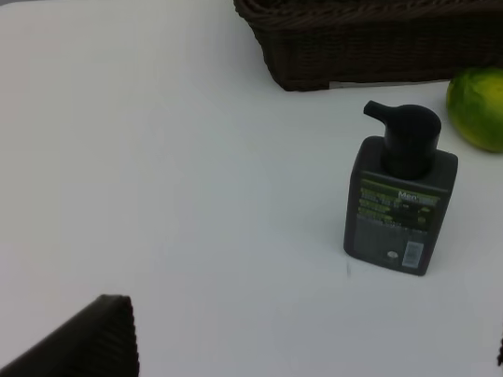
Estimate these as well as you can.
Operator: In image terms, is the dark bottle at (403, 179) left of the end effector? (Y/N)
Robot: N
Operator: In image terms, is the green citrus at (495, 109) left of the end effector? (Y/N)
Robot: N
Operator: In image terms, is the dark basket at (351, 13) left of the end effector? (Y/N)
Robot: N
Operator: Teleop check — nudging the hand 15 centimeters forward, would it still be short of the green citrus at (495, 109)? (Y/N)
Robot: Y
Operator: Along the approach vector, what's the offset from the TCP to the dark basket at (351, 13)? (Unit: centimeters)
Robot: about 36.8 centimeters
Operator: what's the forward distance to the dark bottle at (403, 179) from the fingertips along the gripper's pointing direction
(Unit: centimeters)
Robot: about 21.4 centimeters
